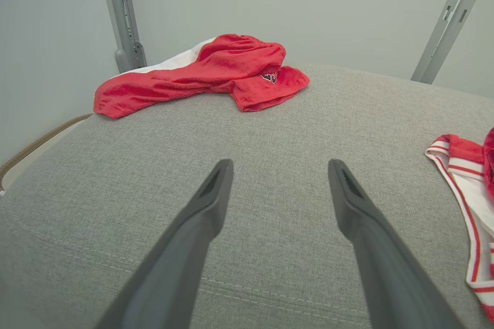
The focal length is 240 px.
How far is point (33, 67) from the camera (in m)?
0.480
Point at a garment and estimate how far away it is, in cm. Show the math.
Position in the image: (230, 65)
Edges: (109, 79), (298, 69)
Apparent size = √((298 - 109)² + (79 - 69)²) = 189 px
True size ≈ 27.8 cm
Distance from the camera = focal length × true size / apparent size = 240 × 27.8 / 189 = 35.3 cm
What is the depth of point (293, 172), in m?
0.237
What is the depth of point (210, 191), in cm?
8.5
